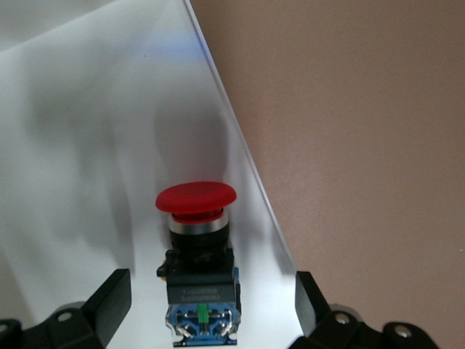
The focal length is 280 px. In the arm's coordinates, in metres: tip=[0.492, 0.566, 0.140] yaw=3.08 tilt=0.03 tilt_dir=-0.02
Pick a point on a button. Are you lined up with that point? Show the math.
Button: pixel (197, 254)
Going straight down, the gripper lands at: (215, 278)
Gap right in the image ≈ -0.006 m
Gap up in the image ≈ 0.027 m
Image right, in the arm's axes = (cos(yaw), sin(yaw)) = (cos(3.08), sin(3.08)) = (-0.998, 0.062)
Image up, in the arm's axes = (-sin(yaw), cos(yaw)) = (-0.062, -0.998)
Move = gap right * image right + gap up * image up = -0.006 * (-0.998, 0.062) + 0.027 * (-0.062, -0.998) = (0.004, -0.027) m
Goal = tip + move = (0.492, 0.566) + (0.004, -0.027) = (0.496, 0.539) m
Distance to move = sqrt(0.004^2 + (-0.027)^2) = 0.027 m
Lined up (within 0.02 m)? 0.027 >= 0.02, so no
